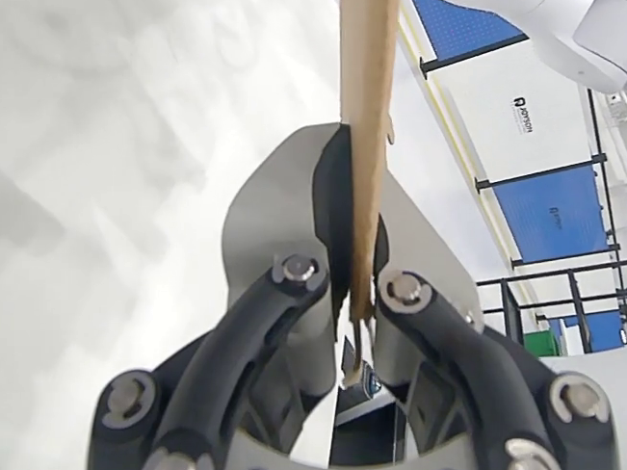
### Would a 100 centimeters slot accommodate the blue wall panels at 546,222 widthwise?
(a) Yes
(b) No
(a) Yes

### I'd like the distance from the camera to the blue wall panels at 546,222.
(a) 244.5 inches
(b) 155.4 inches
(b) 155.4 inches

